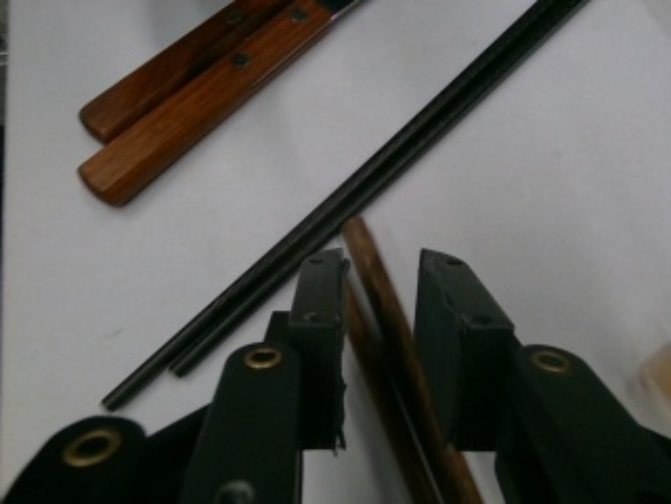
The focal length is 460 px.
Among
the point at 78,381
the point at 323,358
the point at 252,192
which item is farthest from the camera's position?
the point at 252,192

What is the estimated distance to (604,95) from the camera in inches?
5.95

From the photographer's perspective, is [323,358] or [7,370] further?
[7,370]

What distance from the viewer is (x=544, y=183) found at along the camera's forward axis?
139 mm

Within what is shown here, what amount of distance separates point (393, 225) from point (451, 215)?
0.71 inches

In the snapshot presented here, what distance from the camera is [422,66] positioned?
0.517 feet

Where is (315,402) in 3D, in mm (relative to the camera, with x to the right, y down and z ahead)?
(-3, 24, 72)

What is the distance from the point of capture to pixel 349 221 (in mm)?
134

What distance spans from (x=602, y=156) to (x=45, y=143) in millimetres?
180

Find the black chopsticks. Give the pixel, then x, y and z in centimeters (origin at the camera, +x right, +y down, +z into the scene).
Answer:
(363,177), at (0.9, -2.2, 13.7)

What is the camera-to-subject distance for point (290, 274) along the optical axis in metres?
0.128

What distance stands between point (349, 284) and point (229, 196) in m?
0.046

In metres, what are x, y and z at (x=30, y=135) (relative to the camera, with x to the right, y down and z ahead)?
(-0.102, -0.039, 0.151)

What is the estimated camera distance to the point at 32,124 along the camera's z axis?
0.152 m

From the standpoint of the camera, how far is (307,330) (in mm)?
71

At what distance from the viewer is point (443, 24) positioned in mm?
165

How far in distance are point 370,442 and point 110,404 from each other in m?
0.066
